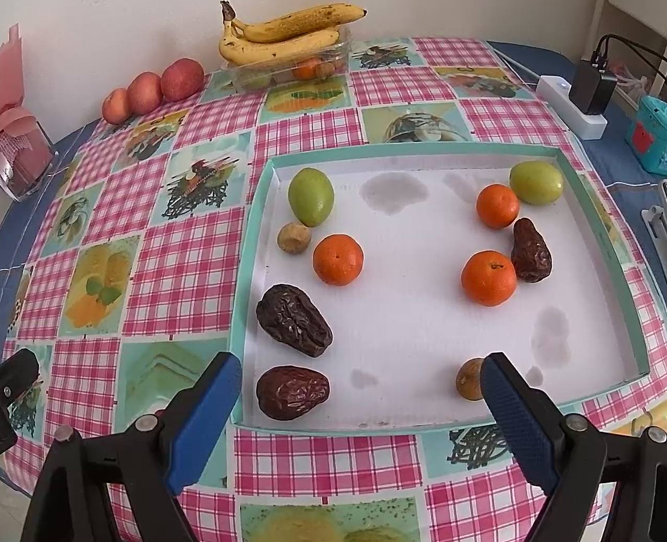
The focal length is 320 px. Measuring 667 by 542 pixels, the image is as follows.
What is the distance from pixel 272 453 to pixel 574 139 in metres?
0.44

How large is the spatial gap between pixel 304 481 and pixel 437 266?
18.2cm

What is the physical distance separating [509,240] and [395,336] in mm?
127

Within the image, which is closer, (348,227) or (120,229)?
(348,227)

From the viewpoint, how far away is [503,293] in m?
0.19

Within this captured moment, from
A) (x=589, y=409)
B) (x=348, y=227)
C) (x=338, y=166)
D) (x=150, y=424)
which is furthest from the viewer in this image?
(x=338, y=166)

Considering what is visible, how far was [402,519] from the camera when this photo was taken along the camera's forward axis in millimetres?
151

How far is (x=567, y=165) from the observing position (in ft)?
0.79

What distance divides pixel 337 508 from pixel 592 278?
26.3 centimetres

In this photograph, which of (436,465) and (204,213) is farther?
(204,213)

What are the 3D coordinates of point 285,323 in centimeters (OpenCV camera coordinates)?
(-3.1, 3.4, 20.5)

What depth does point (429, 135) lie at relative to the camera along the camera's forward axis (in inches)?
12.34

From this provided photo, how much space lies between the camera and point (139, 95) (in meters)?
0.43

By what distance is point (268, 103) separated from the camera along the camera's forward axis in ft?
1.27

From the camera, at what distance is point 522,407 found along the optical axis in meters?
0.07

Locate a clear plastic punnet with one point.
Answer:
(302,67)

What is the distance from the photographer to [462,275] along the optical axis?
21.2 centimetres

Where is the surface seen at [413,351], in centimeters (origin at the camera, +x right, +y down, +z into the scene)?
(5.4, 5.5, 20.9)
